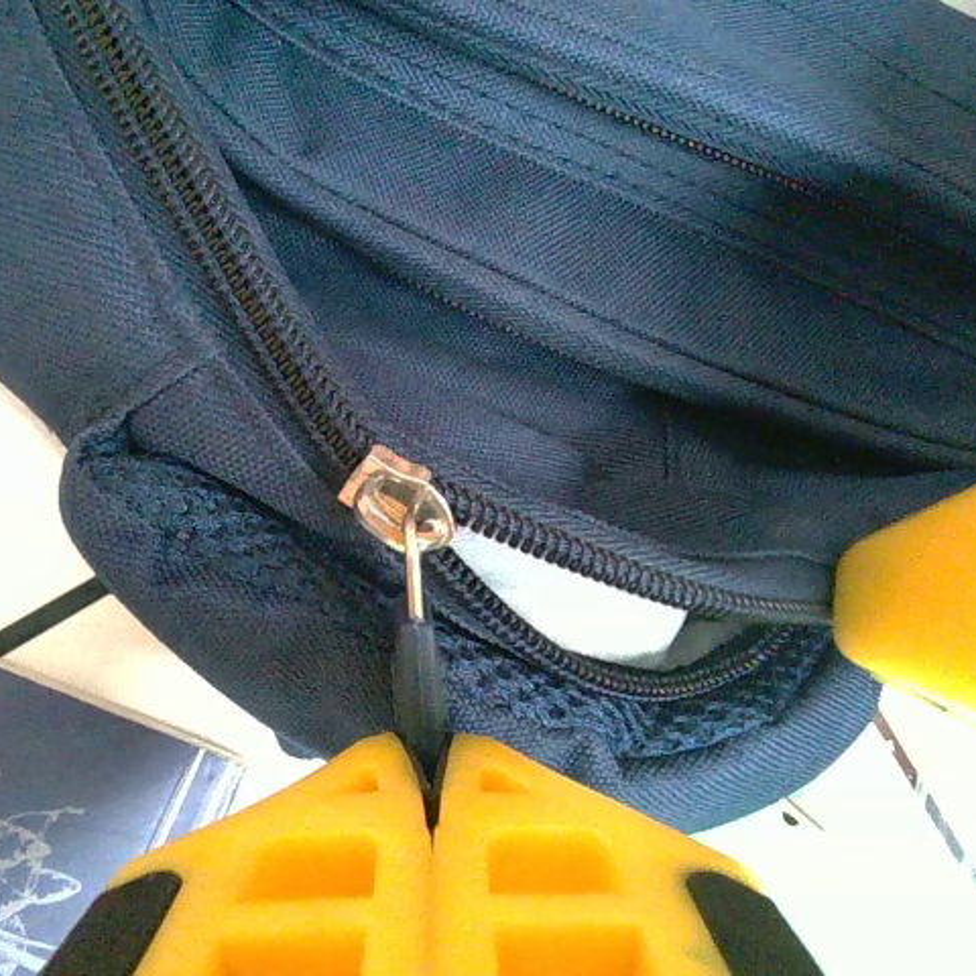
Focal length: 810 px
Prompt: Can you tell me whether moving the gripper 10 cm forward would bring its fingertips beyond the bag located at <218, 265>?
(1) Yes
(2) No
Response: (1)

Prompt: In this wrist camera shot, should the bag located at <218, 265> be moved to the right or to the left to line up with the gripper?
(1) left
(2) right
Response: (2)

Prompt: up or down in the image to move the gripper toward the bag located at <218, 265>?
(1) down
(2) up
Response: (2)

